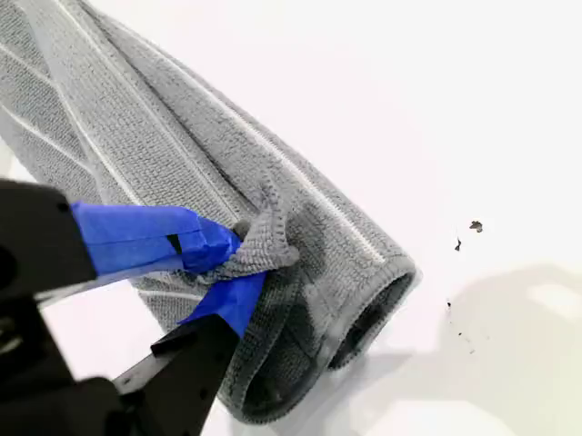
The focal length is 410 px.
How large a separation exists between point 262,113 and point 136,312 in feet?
0.447

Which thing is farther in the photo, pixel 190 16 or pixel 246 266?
pixel 190 16

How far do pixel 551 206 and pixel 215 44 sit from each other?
0.158 metres

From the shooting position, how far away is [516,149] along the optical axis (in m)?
0.132

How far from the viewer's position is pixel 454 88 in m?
0.141

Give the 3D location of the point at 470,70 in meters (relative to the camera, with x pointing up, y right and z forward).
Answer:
(0.049, 0.059, 0.137)

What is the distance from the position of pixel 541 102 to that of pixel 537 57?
14mm

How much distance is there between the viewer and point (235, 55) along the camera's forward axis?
0.624 ft

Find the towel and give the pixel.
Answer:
[183, 146]

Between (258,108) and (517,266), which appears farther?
(258,108)

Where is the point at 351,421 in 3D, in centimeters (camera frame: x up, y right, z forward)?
(-8.4, 2.4, 17.0)

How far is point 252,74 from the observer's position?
18.5cm

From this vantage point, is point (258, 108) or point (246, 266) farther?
point (258, 108)

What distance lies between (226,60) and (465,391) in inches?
6.69

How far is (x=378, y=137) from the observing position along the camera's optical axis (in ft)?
0.514

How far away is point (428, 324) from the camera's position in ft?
0.494

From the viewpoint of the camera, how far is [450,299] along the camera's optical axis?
0.146m

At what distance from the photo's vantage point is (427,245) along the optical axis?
149mm
